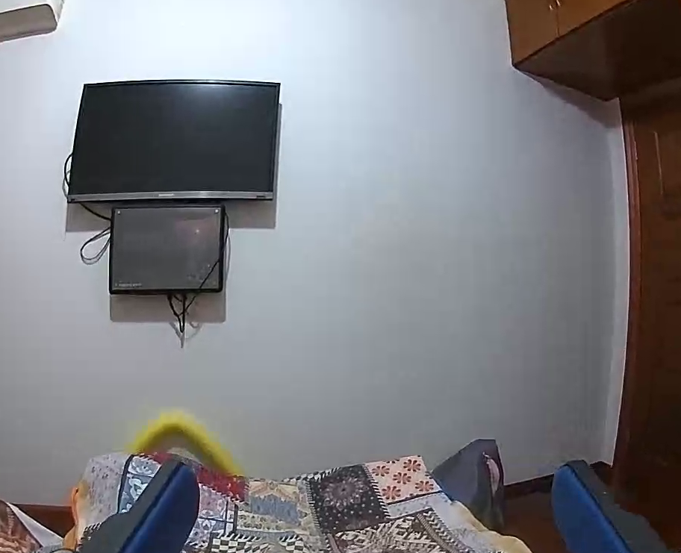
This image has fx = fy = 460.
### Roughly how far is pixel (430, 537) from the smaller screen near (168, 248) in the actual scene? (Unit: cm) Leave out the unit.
115.9

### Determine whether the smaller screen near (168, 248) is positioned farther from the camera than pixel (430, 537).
Yep.

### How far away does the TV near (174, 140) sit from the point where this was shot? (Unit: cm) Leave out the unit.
144.2

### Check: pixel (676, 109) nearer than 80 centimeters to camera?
Nope.

